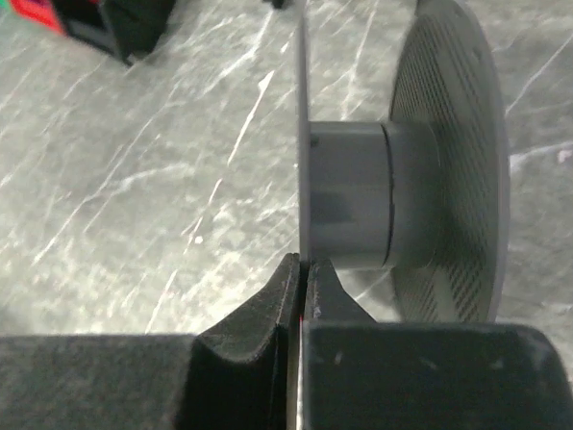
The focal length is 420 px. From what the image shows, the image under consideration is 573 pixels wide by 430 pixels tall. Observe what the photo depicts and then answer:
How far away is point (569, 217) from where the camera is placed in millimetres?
264

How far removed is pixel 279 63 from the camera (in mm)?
398

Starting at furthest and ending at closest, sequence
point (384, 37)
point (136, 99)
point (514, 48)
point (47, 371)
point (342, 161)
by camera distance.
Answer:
point (136, 99), point (384, 37), point (514, 48), point (342, 161), point (47, 371)

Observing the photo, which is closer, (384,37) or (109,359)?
(109,359)

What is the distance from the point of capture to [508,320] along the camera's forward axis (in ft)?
0.901

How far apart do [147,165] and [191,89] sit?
0.094 metres

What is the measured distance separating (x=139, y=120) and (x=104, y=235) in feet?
0.432

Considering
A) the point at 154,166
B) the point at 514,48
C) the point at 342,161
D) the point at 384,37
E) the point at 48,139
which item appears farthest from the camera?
the point at 48,139

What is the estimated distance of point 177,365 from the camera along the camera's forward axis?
0.033 m

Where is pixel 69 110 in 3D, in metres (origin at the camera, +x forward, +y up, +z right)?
(0.538, 0.130, -0.266)

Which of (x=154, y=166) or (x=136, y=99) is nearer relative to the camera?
(x=154, y=166)

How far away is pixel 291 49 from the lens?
0.392 m

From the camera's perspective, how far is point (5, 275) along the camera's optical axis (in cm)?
55.1

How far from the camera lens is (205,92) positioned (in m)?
0.436

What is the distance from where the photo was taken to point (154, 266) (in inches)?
17.11

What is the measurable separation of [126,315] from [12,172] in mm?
283

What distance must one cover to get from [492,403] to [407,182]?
0.437ft

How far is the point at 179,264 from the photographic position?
16.55 inches

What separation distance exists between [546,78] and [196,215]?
0.322 meters

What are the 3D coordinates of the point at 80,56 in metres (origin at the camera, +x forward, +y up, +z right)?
(0.544, 0.199, -0.257)

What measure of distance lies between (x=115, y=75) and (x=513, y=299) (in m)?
0.480

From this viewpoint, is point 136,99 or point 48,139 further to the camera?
point 48,139

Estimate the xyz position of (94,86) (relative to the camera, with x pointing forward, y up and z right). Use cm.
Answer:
(52.2, 15.5, -23.0)
